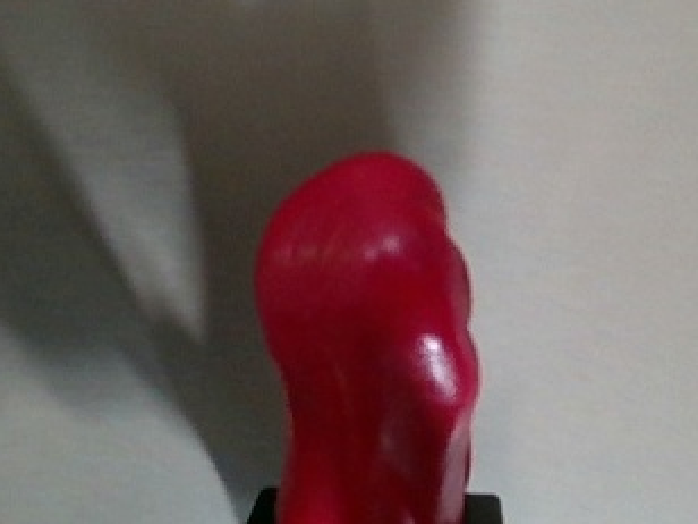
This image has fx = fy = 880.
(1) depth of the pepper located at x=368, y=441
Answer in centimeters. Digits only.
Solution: 11.5
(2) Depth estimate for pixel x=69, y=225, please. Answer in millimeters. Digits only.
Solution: 129
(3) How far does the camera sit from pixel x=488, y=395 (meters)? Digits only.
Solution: 0.179
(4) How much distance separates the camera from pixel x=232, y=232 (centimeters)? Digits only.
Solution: 13.7
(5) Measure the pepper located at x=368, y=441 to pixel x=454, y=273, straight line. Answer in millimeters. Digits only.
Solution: 25
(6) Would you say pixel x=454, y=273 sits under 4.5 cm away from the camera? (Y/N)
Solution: N
